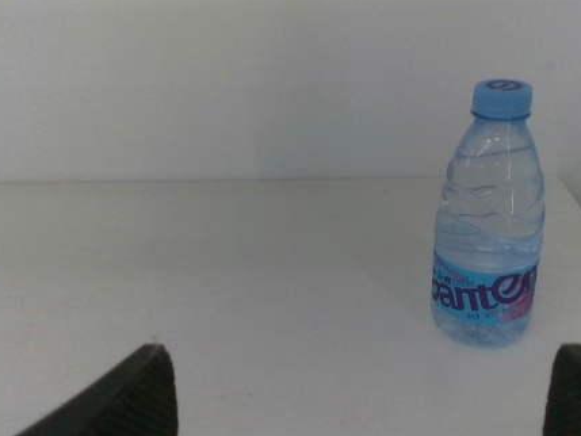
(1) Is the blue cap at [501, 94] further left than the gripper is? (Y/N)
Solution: N.
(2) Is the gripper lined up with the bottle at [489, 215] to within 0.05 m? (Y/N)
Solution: N.
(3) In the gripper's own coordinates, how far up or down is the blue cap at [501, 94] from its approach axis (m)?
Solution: 0.026 m up.
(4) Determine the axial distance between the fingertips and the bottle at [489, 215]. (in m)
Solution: Roughly 0.244 m.
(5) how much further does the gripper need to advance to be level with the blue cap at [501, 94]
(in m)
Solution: Roughly 0.242 m.
